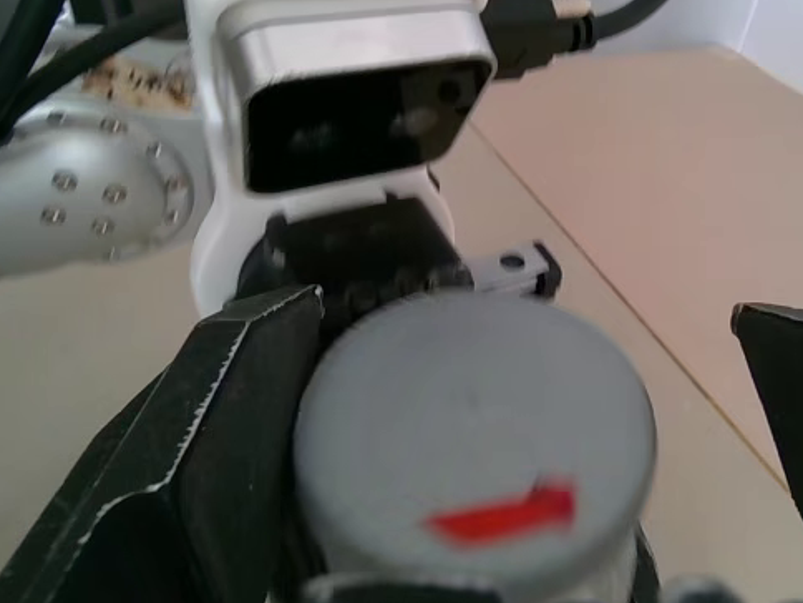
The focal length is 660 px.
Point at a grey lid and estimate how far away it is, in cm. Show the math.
Position in the image: (476, 427)
Edge pixels: (300, 409), (650, 480)
Apparent size = √((650 - 300)² + (480 - 409)²) = 357 px
Physical size ≈ 4.6 cm
Depth = focal length × physical size / apparent size = 660 × 4.6 / 357 = 8.5 cm
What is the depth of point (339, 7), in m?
0.097
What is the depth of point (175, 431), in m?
0.060
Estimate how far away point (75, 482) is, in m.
0.058
